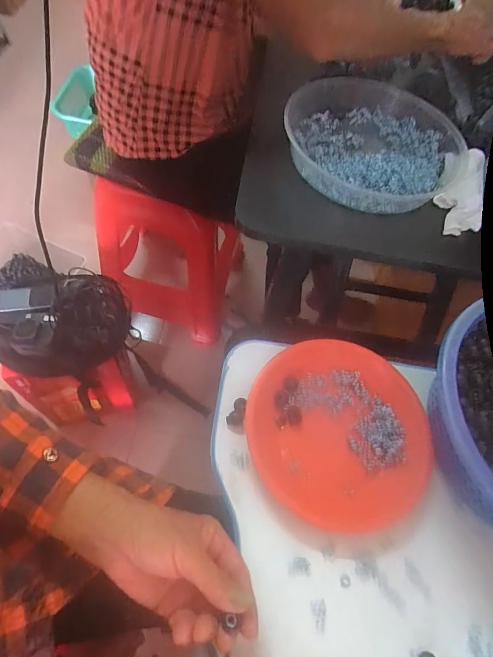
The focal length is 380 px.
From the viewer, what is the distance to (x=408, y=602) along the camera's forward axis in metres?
0.349

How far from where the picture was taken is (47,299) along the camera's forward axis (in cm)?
73.3

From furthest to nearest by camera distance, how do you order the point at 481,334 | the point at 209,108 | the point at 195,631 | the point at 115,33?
the point at 209,108, the point at 115,33, the point at 481,334, the point at 195,631

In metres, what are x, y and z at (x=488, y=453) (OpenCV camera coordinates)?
(0.212, 0.110, 0.334)

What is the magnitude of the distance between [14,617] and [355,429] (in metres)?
0.339

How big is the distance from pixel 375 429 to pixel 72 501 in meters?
0.304

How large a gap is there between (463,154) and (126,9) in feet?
1.677

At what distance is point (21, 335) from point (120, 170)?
362mm

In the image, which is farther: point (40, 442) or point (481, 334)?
point (481, 334)

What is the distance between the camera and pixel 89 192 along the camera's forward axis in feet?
4.172

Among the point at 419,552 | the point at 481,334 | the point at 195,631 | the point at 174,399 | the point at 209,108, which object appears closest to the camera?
the point at 195,631

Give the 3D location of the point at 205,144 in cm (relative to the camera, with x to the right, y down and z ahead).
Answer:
(-6.9, -31.5, 65.1)

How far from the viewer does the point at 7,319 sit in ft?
2.416

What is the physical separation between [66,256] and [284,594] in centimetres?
102.2

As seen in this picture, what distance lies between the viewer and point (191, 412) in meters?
1.035

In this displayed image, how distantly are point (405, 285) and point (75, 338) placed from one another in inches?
23.37

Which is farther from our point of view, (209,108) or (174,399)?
(174,399)

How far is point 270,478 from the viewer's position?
15.46 inches

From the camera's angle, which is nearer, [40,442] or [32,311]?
[40,442]

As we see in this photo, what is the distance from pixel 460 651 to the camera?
1.098ft

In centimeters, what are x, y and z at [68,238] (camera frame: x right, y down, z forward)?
(-62.7, -31.8, 134.2)

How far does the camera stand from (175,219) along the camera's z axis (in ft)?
2.644

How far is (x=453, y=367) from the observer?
364 millimetres
